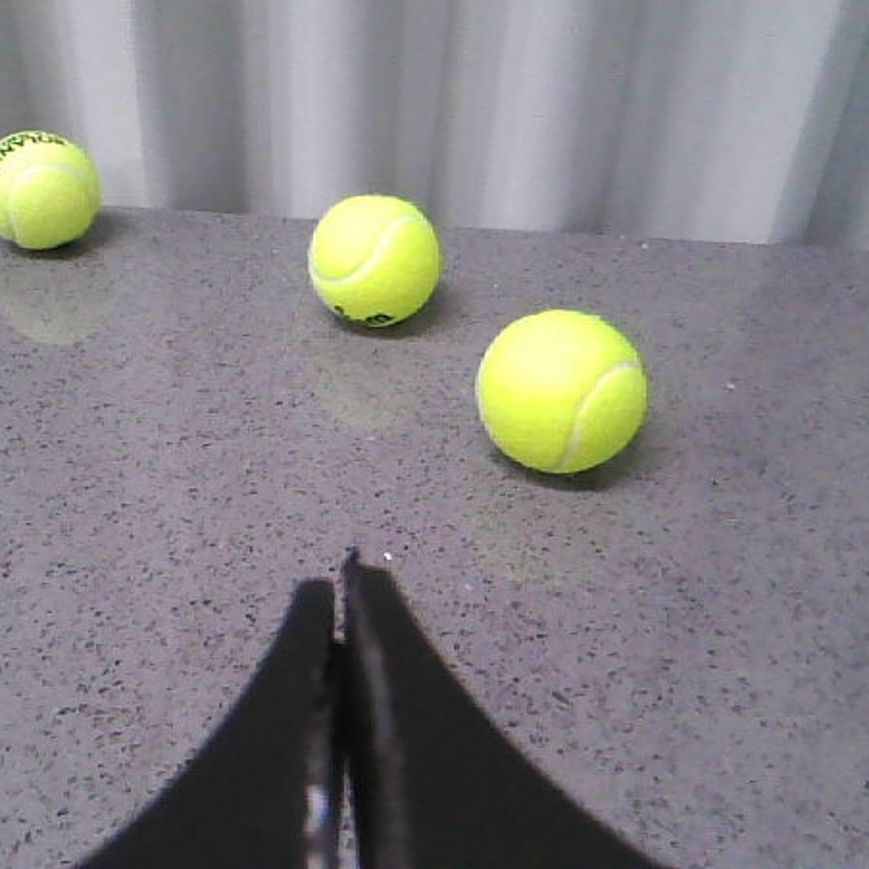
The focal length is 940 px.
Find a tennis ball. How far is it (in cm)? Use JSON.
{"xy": [562, 379], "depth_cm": 36.0}
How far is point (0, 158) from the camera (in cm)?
52.8
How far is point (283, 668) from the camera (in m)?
0.09
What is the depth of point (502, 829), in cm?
6.5
